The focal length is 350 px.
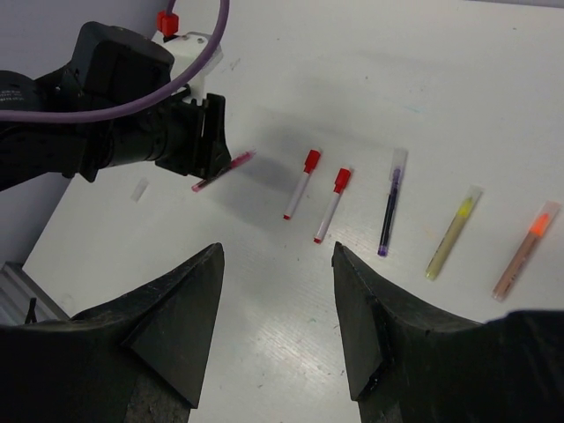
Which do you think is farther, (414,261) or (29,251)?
(29,251)

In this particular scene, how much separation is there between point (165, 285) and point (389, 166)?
0.399 metres

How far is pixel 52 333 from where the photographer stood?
0.044 meters

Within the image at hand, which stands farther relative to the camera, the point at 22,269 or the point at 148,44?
the point at 22,269

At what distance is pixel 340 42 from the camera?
1.759 ft

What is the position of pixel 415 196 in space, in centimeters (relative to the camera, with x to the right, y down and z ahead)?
(15.7, -1.6, 42.8)

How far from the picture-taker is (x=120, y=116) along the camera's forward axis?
302 millimetres

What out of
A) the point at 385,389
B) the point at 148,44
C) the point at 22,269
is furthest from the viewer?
the point at 22,269

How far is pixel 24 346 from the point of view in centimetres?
4.4

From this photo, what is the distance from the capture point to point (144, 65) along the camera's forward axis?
0.906ft

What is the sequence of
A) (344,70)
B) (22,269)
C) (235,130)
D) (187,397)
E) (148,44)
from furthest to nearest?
(22,269)
(235,130)
(344,70)
(148,44)
(187,397)

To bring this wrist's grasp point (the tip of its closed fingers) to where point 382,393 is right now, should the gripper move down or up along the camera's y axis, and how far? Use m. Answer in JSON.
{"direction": "down", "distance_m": 0.017}

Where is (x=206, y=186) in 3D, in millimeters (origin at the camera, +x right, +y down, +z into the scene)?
(-132, -37, 559)

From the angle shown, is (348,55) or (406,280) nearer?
(406,280)

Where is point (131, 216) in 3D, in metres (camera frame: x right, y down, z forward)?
(-0.275, 0.012, 0.605)

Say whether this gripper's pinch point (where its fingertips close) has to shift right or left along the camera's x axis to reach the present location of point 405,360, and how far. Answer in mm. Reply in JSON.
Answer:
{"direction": "right", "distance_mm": 23}

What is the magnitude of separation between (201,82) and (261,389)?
1.228 ft

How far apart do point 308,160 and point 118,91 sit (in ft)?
0.885

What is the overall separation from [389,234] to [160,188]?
0.390 metres

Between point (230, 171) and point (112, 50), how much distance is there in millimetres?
297

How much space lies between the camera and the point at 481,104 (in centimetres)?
42.8

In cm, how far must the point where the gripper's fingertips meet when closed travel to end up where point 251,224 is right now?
36.0

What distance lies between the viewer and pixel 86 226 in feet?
2.111

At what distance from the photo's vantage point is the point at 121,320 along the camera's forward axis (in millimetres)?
69

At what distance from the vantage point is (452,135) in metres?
0.430

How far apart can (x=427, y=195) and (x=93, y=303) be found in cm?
55.8

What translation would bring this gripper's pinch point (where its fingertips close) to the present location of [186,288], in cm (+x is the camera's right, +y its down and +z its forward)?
(-2.3, 0.4, -5.3)
